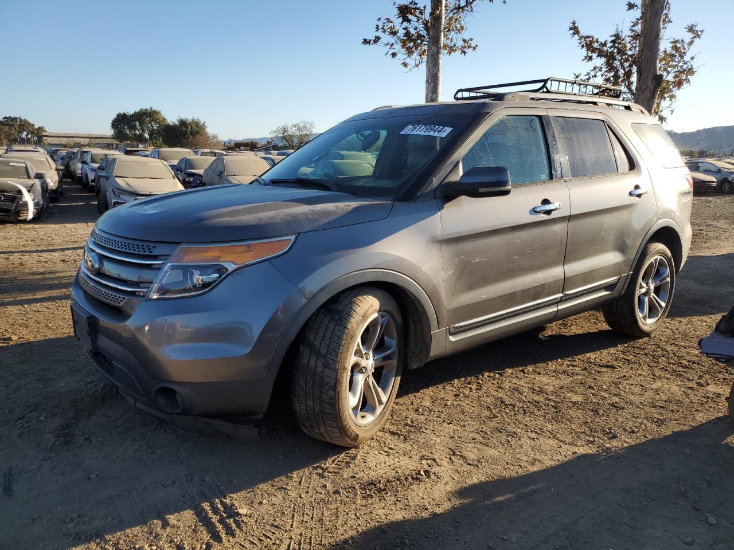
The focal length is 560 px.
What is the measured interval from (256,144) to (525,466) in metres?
56.4

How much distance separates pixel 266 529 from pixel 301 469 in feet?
1.58

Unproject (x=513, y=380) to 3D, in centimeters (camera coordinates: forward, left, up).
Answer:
(411, -108, -78)

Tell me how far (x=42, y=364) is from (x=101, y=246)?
5.40ft

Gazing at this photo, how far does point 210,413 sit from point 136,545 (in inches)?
25.1

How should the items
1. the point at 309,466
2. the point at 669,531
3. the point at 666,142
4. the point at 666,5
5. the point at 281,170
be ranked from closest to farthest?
the point at 669,531
the point at 309,466
the point at 281,170
the point at 666,142
the point at 666,5

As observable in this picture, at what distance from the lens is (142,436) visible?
3.21 metres

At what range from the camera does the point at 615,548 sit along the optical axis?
2.36m

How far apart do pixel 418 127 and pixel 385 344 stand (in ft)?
4.91

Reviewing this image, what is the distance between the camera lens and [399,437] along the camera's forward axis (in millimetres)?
3271

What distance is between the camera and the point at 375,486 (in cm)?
279

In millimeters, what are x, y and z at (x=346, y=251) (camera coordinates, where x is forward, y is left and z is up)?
(2846, 107, 119)

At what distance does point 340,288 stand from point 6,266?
22.4 ft

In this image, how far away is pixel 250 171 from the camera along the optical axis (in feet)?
39.8

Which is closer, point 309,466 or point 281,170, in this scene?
point 309,466

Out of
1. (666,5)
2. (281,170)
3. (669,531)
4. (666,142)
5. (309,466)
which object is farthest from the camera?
(666,5)

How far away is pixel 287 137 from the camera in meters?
47.9

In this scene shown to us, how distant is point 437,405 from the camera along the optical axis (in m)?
3.69

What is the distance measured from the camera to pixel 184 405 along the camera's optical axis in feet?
8.89

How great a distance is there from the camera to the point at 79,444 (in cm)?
310

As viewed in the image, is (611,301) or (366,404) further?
(611,301)

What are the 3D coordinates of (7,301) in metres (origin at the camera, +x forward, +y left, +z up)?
(5.89, 3.80, -0.28)

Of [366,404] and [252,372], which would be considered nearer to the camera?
[252,372]
